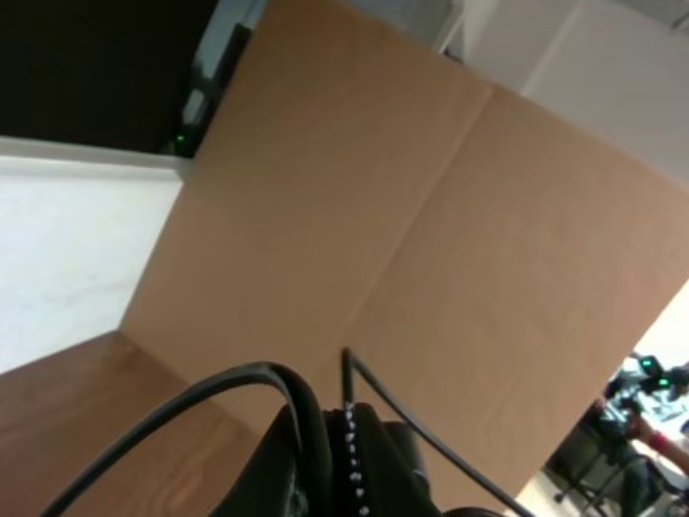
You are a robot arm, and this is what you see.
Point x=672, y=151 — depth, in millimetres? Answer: Approximately 3278 mm.
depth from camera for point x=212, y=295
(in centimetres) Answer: Looks like 95 cm.
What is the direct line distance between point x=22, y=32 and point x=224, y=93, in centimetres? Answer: roughly 33 cm
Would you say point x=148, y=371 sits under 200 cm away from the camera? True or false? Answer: true
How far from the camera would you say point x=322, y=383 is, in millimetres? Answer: Somewhere near 924 mm.
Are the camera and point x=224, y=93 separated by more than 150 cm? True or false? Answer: false
